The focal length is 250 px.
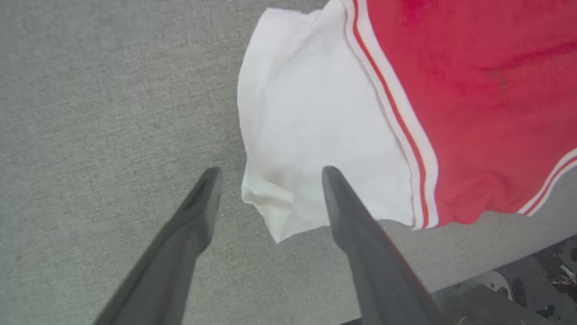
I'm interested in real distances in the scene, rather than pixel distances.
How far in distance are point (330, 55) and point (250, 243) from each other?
124mm

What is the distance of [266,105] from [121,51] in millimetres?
90

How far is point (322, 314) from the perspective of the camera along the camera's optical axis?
0.174m

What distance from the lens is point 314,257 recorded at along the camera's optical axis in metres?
0.167

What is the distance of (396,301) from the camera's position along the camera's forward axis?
58 millimetres

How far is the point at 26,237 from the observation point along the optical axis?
0.144 m

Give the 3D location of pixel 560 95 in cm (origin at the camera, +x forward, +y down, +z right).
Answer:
(16.2, -4.4, 18.0)

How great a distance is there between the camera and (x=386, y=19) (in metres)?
0.146

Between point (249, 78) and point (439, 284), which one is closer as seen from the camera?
point (249, 78)

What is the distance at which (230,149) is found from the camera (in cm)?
15.0

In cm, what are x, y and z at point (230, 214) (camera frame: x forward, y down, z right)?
(15.5, 3.2, -3.6)

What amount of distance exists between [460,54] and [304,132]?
111 millimetres

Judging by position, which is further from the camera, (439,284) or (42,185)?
(439,284)

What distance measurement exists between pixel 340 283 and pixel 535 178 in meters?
0.151

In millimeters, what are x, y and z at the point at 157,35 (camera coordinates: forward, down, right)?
(142, -74, -77)

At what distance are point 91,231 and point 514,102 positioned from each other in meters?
0.277

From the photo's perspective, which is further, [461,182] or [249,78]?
[461,182]

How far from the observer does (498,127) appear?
0.528ft

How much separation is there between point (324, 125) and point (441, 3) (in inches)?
4.09

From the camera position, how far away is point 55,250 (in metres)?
0.146

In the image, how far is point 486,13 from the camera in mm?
157
